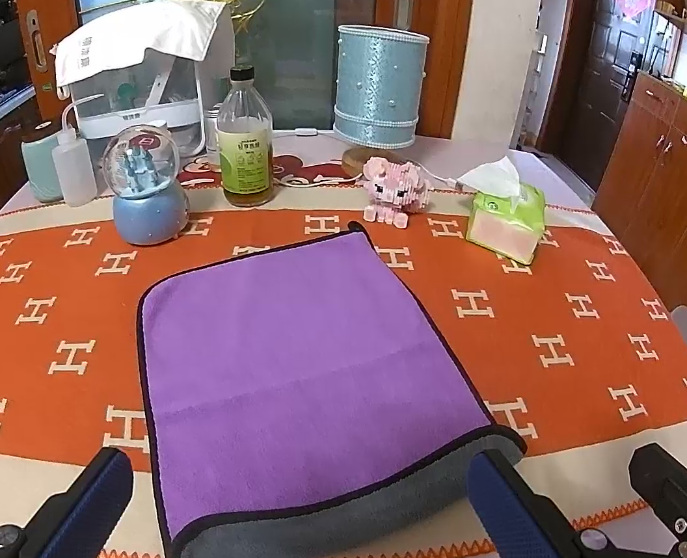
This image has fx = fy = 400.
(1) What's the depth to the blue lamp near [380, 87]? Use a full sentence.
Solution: Looking through the camera, the blue lamp near [380, 87] is about 21.0 inches away.
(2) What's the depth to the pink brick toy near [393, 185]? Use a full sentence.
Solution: The pink brick toy near [393, 185] sits 20.4 inches from the camera.
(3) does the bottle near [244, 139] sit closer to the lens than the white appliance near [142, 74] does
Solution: yes
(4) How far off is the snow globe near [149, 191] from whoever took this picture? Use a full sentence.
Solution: Relative to the camera, the snow globe near [149, 191] sits at a depth of 17.4 inches.
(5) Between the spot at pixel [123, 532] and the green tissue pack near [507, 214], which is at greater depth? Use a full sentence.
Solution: Between the spot at pixel [123, 532] and the green tissue pack near [507, 214], the greater distance from the camera belongs to the green tissue pack near [507, 214].
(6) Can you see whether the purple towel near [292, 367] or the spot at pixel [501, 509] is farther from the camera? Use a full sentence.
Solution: In terms of distance to the camera, between the purple towel near [292, 367] and the spot at pixel [501, 509] the larger belongs to the purple towel near [292, 367].
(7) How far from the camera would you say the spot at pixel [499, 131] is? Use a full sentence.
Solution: The range from the camera to the spot at pixel [499, 131] is 33.8 inches.
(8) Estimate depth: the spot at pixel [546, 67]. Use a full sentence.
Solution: The z-distance from the camera to the spot at pixel [546, 67] is 102.7 inches.
